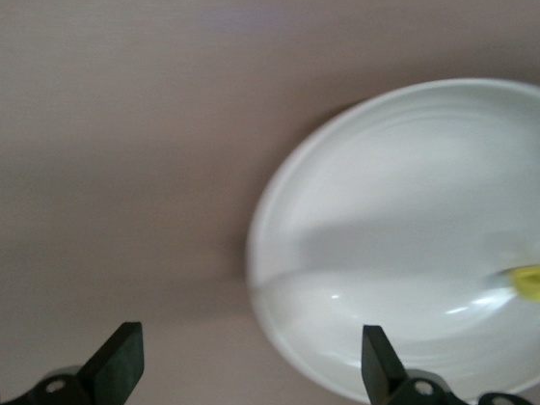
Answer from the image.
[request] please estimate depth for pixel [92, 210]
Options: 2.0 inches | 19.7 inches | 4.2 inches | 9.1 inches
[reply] 9.1 inches
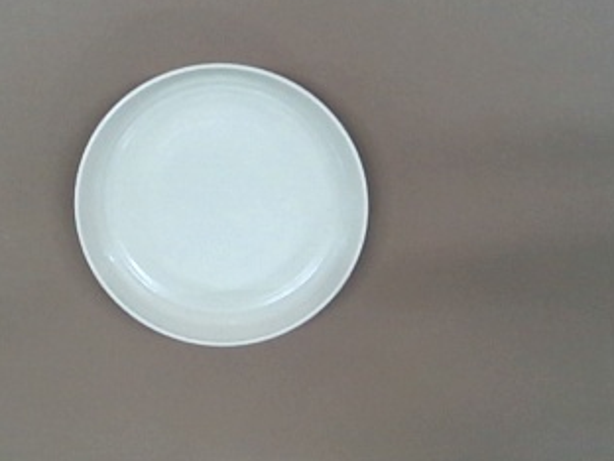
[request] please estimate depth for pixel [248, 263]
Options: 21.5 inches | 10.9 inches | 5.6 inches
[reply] 21.5 inches
